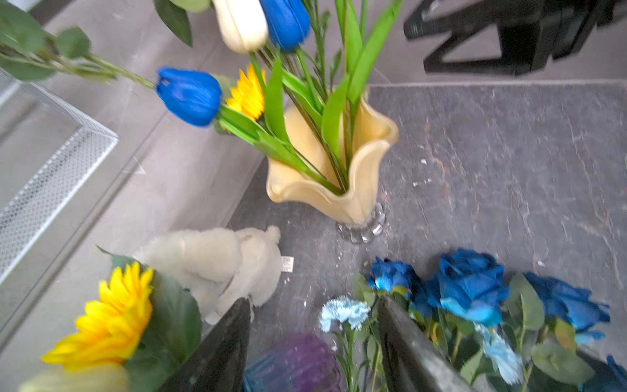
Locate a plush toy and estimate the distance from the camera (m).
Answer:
(217, 264), 0.273 m

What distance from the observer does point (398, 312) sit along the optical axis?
0.081m

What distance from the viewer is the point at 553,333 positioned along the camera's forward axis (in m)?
0.230

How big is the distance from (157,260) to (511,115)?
590 mm

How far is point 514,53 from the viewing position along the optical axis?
0.533 feet

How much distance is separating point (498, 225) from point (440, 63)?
0.253m

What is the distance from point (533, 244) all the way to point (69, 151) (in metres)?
0.652

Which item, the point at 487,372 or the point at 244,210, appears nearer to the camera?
the point at 487,372

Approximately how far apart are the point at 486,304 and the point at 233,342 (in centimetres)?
24.1

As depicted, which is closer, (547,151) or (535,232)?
(535,232)

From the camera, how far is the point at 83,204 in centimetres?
34.6

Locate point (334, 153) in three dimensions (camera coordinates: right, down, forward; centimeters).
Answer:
(2.4, -3.6, 24.7)

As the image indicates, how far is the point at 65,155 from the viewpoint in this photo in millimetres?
301

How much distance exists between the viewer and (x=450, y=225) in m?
0.348

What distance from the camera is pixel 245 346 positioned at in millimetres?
89

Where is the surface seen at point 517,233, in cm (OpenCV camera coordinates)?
(29.1, 6.1, 31.2)

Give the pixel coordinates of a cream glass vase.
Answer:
(340,190)

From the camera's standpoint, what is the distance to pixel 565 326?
0.224 metres

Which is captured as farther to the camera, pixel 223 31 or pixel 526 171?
pixel 526 171
